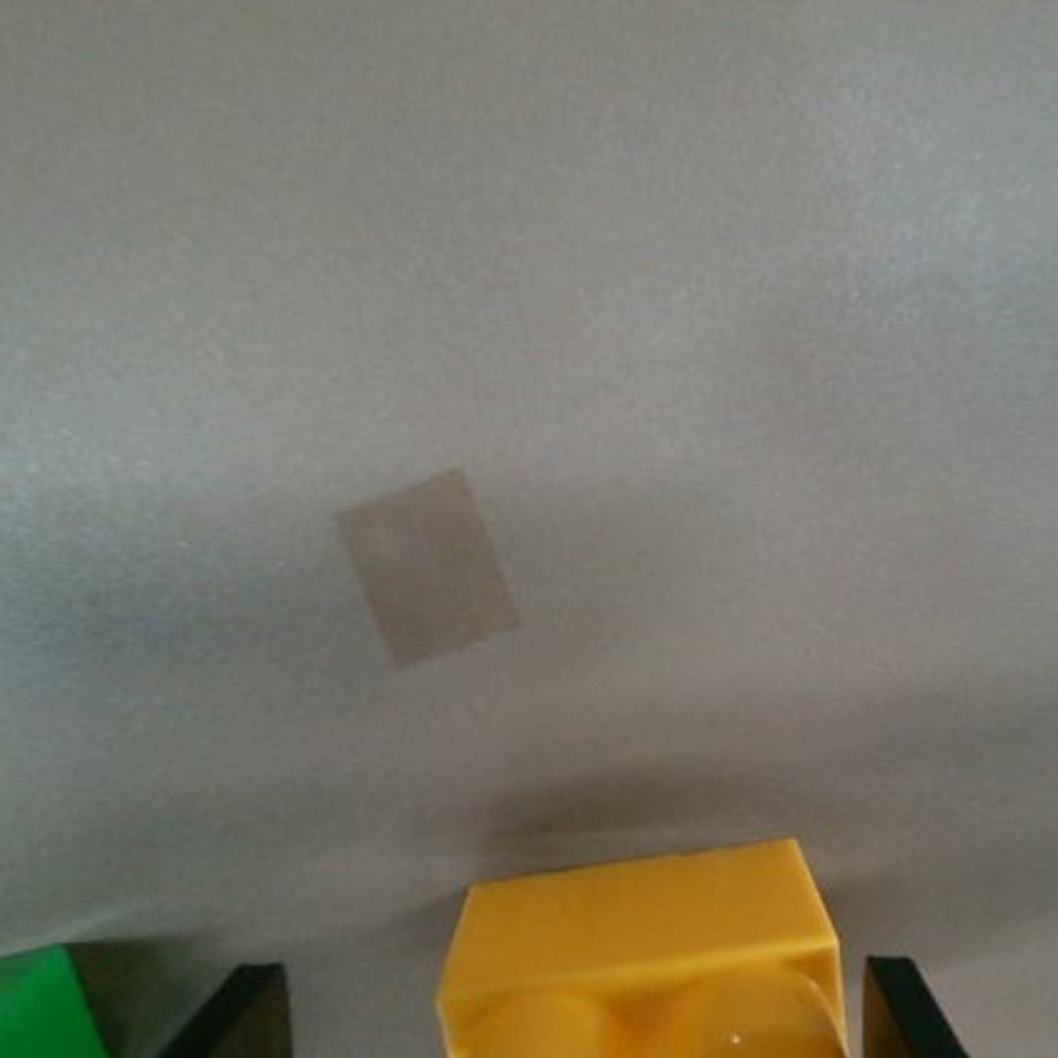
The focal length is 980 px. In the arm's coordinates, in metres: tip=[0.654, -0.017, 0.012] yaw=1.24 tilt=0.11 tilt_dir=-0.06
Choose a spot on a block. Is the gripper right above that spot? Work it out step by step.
Block: at (625, 1001)
Spot straight below the gripper: (581, 979)
Error right in the picture ≈ 0.007 m
Error up in the picture ≈ 0.004 m
Picture right, in the arm's axes = (cos(yaw), sin(yaw)) = (cos(1.24), sin(1.24)) = (0.325, 0.946)
Picture up, in the arm's axes = (-sin(yaw), cos(yaw)) = (-0.946, 0.325)
Move = error right × picture right + error up × picture up = 0.007 × (0.325, 0.946) + 0.004 × (-0.946, 0.325) = (-0.002, 0.008) m
Goal = tip + move = (0.654, -0.017) + (-0.002, 0.008) = (0.652, -0.009) m
Distance to move = √((-0.002)² + 0.008²) = 0.008 m
Lined up (within 0.02 m)? 0.008 < 0.02, so yes
